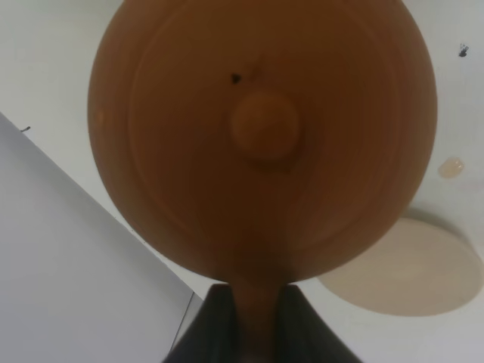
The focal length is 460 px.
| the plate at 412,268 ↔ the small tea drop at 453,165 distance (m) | 0.075 |
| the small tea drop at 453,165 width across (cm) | 1.2 |
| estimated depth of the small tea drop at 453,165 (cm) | 22.2 |
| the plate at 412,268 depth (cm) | 27.0 |
